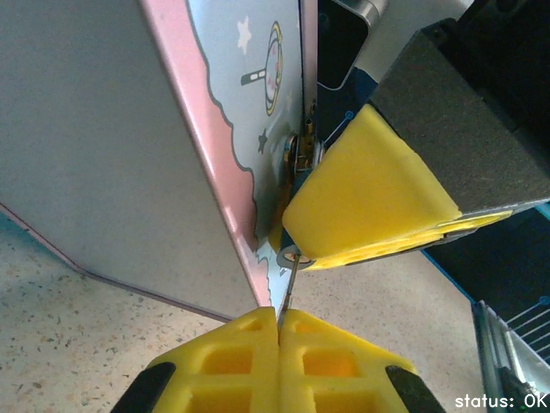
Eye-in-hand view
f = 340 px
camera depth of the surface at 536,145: 95 mm
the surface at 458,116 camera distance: 90 mm
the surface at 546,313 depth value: 637 mm
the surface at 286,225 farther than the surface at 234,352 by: 23 mm
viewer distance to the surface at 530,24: 94 mm
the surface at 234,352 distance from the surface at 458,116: 83 mm
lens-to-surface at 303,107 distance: 115 mm
